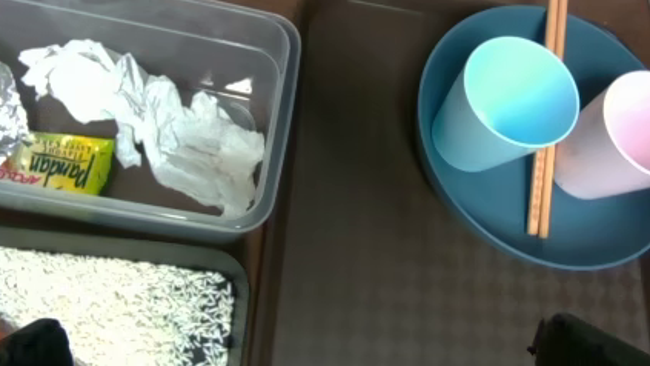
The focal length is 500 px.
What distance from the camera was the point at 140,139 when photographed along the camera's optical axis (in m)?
0.33

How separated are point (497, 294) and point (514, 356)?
0.138 feet

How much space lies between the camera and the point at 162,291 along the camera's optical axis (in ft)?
1.06

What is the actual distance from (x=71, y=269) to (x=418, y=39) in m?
0.32

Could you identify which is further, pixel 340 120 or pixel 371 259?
pixel 340 120

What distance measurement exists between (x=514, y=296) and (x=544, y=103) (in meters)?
0.14

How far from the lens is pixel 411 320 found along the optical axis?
34.8 centimetres

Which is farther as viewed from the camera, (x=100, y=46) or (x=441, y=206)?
(x=441, y=206)

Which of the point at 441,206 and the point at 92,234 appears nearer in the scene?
the point at 92,234

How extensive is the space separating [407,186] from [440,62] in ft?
0.31

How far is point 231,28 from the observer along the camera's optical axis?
0.30m

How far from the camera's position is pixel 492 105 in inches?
14.67

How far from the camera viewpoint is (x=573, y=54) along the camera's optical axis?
1.334 ft

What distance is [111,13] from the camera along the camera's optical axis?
0.969 feet

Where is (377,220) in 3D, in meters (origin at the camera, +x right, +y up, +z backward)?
(0.037, -0.027, -0.365)

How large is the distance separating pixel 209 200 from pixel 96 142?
0.09m

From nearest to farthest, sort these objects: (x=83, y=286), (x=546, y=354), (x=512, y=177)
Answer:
(x=546, y=354) → (x=83, y=286) → (x=512, y=177)

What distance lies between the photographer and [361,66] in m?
0.40

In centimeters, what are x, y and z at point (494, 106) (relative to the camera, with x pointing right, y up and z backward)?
(12.4, 5.6, -37.3)

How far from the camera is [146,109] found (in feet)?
1.05

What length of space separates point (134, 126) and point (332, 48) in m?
0.17

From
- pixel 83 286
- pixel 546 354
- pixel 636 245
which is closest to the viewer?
pixel 546 354

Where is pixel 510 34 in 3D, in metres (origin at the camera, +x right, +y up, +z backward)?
(0.146, 0.117, -0.396)
